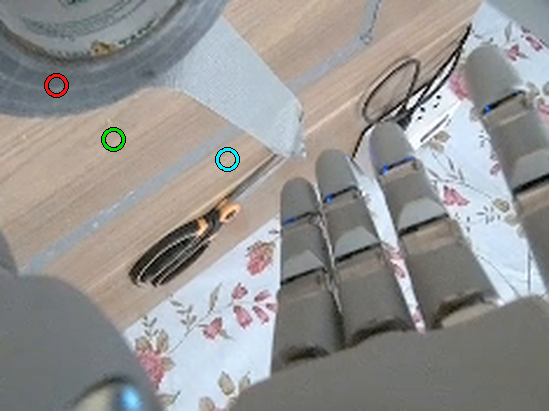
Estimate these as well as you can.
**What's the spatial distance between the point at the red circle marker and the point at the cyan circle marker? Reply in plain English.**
As the crow flies, the point at the red circle marker to the point at the cyan circle marker is 27.7cm.

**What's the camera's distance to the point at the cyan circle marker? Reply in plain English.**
The camera sees the point at the cyan circle marker at a depth of 46.4cm.

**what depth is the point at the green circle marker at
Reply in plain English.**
From the lens, the point at the green circle marker is about 32.7cm away.

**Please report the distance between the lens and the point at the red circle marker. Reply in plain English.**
The range from the camera to the point at the red circle marker is 19.0cm.

